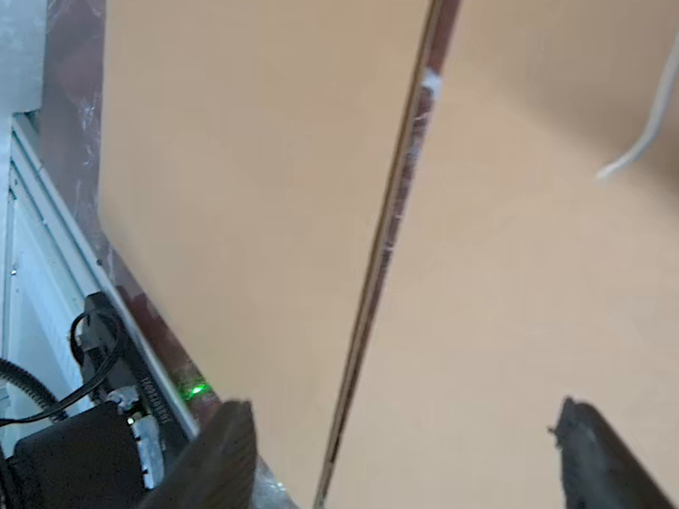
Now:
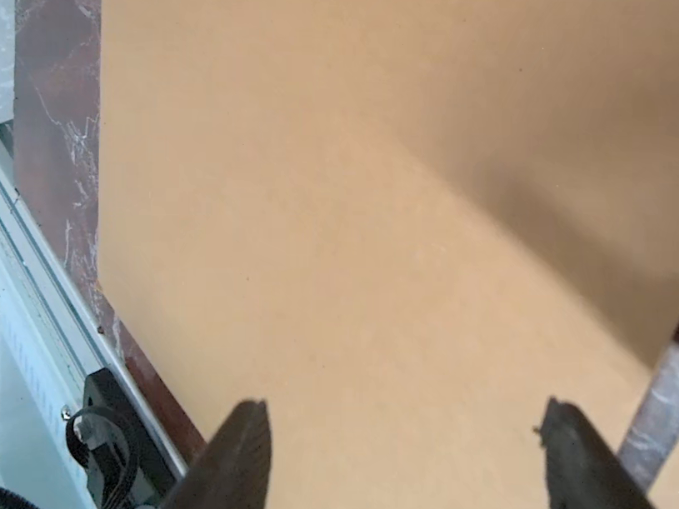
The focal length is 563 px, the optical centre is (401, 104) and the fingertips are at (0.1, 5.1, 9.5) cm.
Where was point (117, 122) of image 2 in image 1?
[115, 93]
